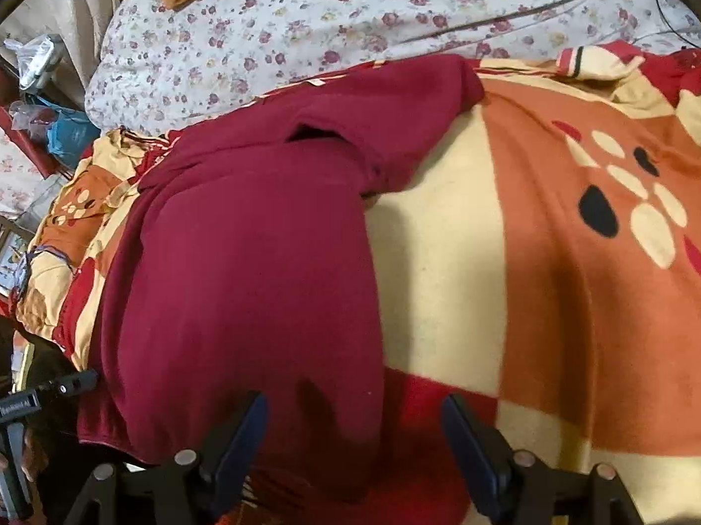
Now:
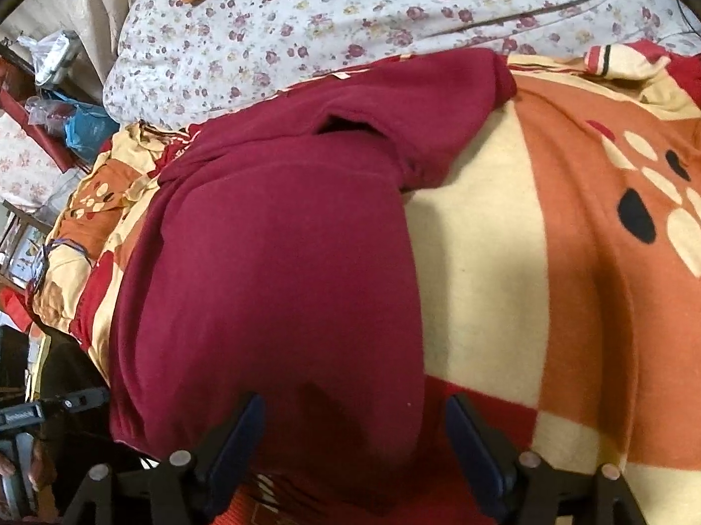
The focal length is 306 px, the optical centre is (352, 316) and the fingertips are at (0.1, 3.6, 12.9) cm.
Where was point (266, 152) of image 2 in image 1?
[240, 160]
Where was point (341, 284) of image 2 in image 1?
[307, 284]
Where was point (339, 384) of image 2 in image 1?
[307, 378]
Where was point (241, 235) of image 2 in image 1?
[215, 239]
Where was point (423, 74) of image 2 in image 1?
[390, 82]
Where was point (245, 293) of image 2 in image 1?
[218, 294]
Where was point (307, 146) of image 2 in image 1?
[278, 154]
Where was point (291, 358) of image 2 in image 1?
[261, 354]
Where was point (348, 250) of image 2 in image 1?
[313, 252]
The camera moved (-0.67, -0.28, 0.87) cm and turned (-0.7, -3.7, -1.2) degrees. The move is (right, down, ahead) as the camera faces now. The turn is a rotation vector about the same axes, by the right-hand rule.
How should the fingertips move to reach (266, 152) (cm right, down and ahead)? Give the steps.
Same point in image 1: (240, 160)
Lens distortion: too large to triangulate
Depth by eye ≈ 19.8 cm
Right of the camera ≈ -6.4 cm
Down from the camera ≈ -12.3 cm
From the fingertips = (right, down, depth) − fingertips = (-6.4, -12.3, 19.8) − (0.1, 3.6, 12.9) = (-6.5, -15.9, 6.9) cm
Would the fingertips close on that exact spot? no
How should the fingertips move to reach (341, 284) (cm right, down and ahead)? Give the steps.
Same point in image 1: (307, 284)
Lens distortion: small
With the camera's turn undone = (307, 284) rotated by (0.7, 3.7, 1.2) degrees = (328, 280)
Disparity in x = 328 − 341 = -13 px
Pixels from centre = 328 − 352 = -24 px
Depth = (focal length × move right − pixels from centre × move ahead) / disparity = (306 × (-0.67) − (-24) × 0.87) / (-13) = (-205.02 − (-20.88)) / (-13) = -184.14 / (-13) = 14.2 cm
Right of the camera = (x − centre x) × depth / focal length = (341 − 352) × 14.2 / 306 = -0.5 cm
Down from the camera = (y − centre y) × depth / focal length = (284 − 316) × 14.2 / 306 = -1.5 cm
From the fingertips = (right, down, depth) − fingertips = (-0.5, -1.5, 14.2) − (0.1, 3.6, 12.9) = (-0.6, -5.1, 1.3) cm
Would the fingertips close on that exact spot? no
